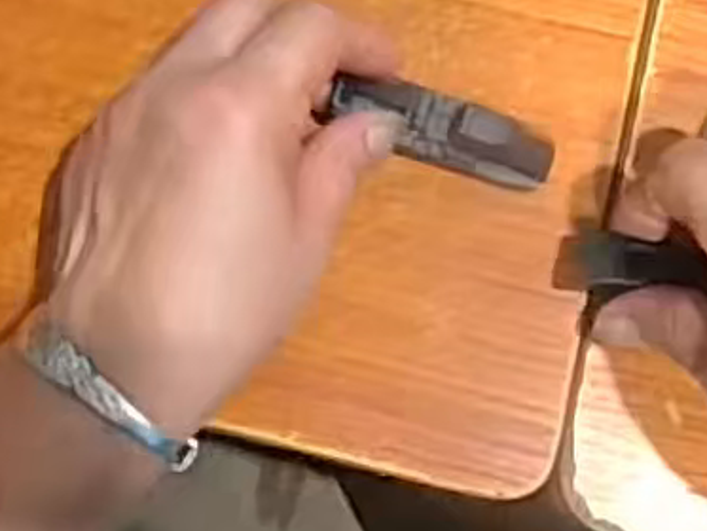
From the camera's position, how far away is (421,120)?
14.47 inches

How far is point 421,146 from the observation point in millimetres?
373

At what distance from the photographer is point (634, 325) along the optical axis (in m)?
0.35

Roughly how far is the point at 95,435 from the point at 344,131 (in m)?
0.11

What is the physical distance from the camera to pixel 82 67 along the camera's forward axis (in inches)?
15.66

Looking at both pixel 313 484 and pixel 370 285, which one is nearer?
pixel 370 285

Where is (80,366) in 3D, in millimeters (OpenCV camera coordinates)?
(-67, 24, 297)

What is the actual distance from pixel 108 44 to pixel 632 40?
18.0 centimetres

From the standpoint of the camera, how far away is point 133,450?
299 millimetres

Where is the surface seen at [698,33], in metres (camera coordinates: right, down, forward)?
(0.119, -0.080, 0.389)

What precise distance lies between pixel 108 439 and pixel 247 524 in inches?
7.33

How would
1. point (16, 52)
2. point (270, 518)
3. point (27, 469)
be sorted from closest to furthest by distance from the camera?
point (27, 469), point (16, 52), point (270, 518)

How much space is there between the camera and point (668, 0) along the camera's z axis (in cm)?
39.3

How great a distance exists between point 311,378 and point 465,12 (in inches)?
5.32

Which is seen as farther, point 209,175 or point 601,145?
point 601,145

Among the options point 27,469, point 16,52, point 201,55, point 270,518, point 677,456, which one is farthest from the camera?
point 270,518

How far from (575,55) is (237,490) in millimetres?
215

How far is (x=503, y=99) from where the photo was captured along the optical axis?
38.5 cm

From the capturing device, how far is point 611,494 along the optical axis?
20.00 inches

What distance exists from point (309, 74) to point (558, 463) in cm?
14.3

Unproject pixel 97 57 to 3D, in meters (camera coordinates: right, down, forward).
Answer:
(-0.087, -0.071, 0.398)

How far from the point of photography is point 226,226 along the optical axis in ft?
1.00

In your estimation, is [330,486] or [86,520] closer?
[86,520]
